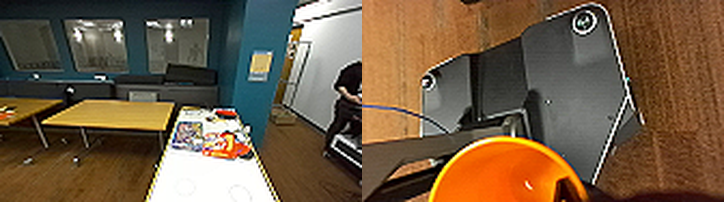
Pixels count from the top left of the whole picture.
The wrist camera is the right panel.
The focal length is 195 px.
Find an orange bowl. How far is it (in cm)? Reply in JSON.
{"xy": [503, 175], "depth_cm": 16.5}
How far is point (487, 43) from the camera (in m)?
0.914
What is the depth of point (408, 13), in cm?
116.0
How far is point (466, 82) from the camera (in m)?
0.594
